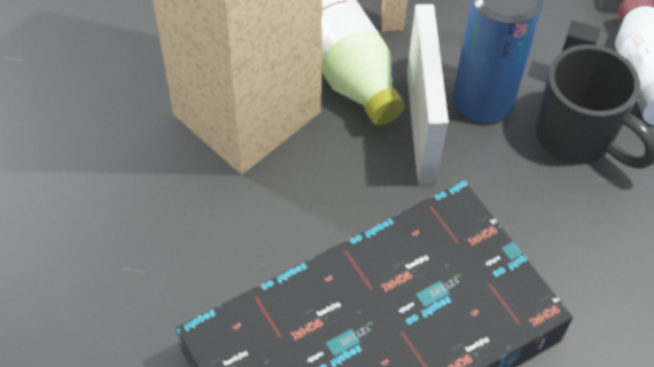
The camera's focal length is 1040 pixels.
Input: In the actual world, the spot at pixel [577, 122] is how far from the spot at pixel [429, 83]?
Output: ~0.121 m
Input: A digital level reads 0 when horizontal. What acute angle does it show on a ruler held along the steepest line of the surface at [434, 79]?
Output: ~0 degrees
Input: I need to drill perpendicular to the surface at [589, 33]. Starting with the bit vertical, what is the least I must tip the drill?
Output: ~2 degrees
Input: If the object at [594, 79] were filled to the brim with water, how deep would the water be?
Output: ~0.070 m
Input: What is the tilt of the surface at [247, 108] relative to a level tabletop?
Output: ~90 degrees
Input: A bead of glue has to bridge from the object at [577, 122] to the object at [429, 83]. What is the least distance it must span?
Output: ~0.086 m
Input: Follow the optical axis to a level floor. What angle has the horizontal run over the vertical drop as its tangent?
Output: ~33 degrees
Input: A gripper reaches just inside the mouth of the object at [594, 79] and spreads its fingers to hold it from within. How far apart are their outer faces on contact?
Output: ~0.062 m
